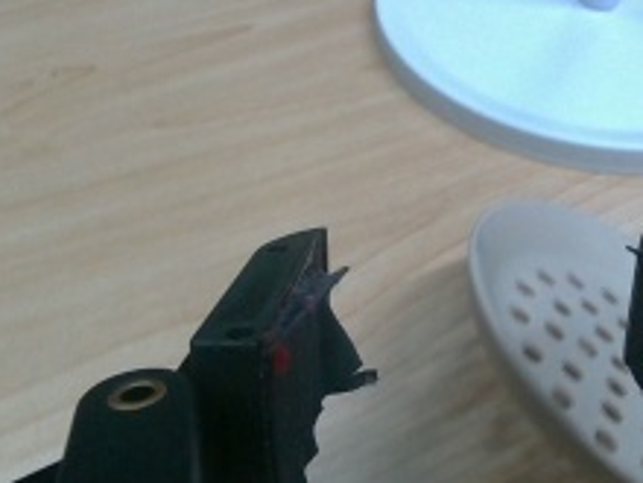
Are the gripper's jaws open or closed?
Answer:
The gripper's jaws are open.
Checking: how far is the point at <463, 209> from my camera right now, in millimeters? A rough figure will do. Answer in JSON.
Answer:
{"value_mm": 228}
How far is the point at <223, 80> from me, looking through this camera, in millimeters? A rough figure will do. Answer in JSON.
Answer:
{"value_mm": 290}
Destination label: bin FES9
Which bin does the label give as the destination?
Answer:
Bin FES9
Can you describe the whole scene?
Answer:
A dark gripper with worn, ragged padding reaches in over a light wood-grain surface. On the right is a pale grey object with many small holes in it. Part of a round, white or pale blue base shows at the top right.
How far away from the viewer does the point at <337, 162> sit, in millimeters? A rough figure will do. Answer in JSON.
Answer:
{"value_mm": 250}
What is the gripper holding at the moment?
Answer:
Nothing
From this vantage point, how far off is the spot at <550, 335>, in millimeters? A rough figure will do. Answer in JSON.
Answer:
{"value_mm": 149}
